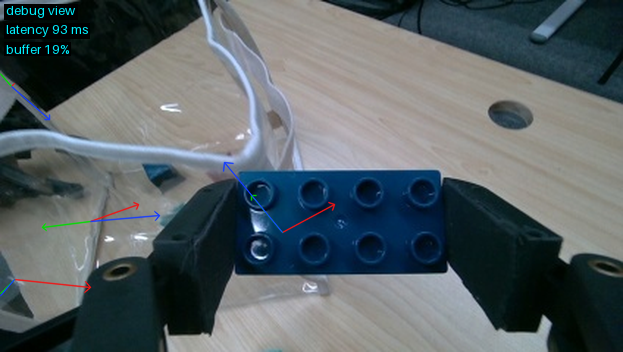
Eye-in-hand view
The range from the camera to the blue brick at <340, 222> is 3.7 inches.
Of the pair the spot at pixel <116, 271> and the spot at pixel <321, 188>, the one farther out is the spot at pixel <321, 188>.
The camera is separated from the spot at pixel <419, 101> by 16.4 inches.
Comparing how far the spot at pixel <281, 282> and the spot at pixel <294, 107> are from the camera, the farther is the spot at pixel <294, 107>.
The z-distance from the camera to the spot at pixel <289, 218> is 3.8 inches.
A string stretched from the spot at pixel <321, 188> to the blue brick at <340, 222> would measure 0.5 inches.
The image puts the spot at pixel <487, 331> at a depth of 10.3 inches.
